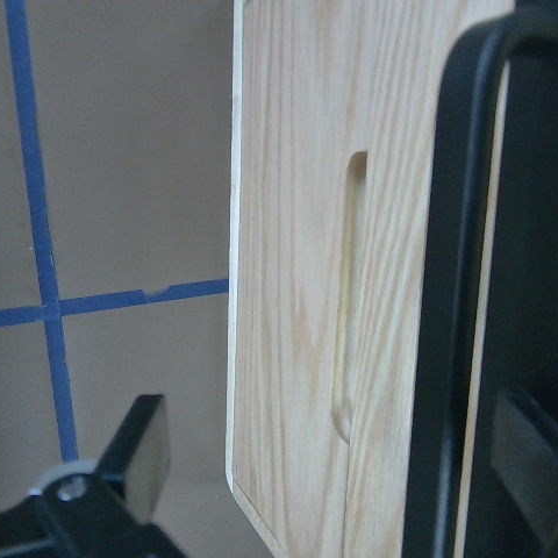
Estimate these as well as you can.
**Question:** Is the oblong notch @ (x=349, y=291) located at the right of the gripper, in this picture? Answer yes or no.
**Answer:** Yes

**Question:** The long black bar handle @ (x=456, y=291), left of the hand or right of it?
**Answer:** Right

**Question:** How far forward must the end effector still travel before its fingertips draw level with the oblong notch @ (x=349, y=291)? No need to be exact.
**Answer:** 3 inches

**Question:** Camera distance of the long black bar handle @ (x=456, y=291)? No need to be exact.
**Answer:** 5 inches

